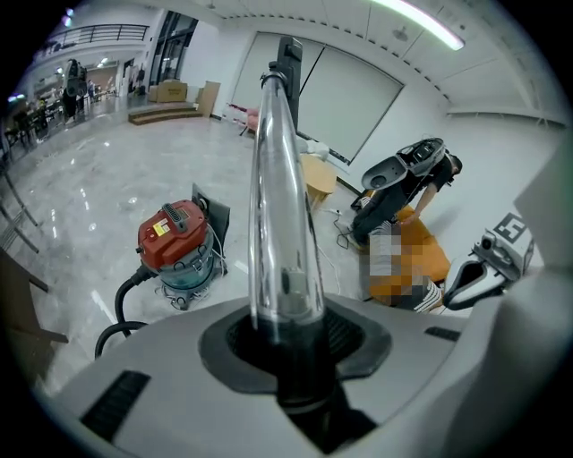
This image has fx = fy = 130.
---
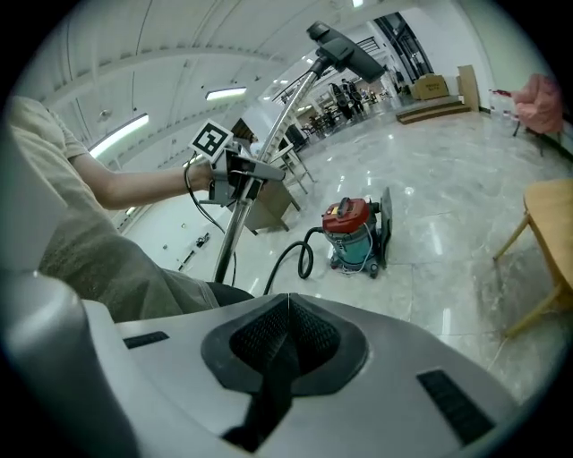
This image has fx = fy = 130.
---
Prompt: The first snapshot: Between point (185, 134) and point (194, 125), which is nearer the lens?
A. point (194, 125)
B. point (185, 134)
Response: B

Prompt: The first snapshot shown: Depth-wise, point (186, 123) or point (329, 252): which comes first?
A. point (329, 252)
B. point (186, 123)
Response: A

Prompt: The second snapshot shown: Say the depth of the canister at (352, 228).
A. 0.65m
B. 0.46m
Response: A

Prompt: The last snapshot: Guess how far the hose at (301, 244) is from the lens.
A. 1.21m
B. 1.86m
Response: A

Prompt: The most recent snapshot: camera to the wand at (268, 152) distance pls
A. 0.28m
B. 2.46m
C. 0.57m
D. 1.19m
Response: A

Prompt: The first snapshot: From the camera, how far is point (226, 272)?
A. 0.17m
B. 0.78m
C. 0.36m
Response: B

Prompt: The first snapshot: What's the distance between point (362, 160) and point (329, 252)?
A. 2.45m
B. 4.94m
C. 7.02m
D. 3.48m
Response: A

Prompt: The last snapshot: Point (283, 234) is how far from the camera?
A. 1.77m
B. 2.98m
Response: A

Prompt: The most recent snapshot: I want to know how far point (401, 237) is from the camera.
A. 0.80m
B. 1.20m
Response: A

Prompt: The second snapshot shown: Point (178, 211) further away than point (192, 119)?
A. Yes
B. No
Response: A

